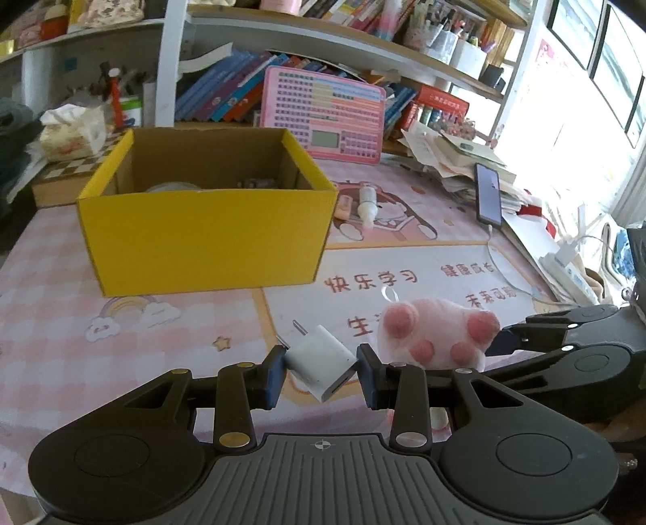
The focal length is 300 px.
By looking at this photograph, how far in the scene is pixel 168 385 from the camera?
0.085 meters

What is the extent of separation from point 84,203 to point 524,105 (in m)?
1.731

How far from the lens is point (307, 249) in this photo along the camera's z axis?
1.011 ft

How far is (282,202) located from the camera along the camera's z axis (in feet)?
0.844

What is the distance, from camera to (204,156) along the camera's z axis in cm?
38.9

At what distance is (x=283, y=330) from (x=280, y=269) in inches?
2.57

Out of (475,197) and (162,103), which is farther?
(475,197)

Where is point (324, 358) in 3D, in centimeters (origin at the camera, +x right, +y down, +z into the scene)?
(0.0, 3.6, 13.4)

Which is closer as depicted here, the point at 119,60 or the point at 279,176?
the point at 279,176

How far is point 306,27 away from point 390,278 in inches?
24.08

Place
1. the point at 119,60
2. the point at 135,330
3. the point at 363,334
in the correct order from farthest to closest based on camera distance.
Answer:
the point at 119,60 → the point at 363,334 → the point at 135,330

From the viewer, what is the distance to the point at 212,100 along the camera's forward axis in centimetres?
59.0

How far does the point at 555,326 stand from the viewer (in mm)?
160

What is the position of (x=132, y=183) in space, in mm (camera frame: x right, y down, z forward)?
(-281, -140, 362)

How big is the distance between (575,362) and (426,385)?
0.291 ft

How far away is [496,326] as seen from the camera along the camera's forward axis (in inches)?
7.27

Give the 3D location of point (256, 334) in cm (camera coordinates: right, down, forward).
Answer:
(-6.4, 5.3, 27.7)

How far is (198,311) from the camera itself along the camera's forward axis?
27.9 centimetres

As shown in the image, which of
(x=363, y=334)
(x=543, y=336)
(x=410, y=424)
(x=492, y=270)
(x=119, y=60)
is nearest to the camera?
(x=410, y=424)

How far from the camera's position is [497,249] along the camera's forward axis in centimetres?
55.1

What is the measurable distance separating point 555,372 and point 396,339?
0.108 meters

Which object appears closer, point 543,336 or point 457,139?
point 543,336

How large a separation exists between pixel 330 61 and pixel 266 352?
2.329 feet
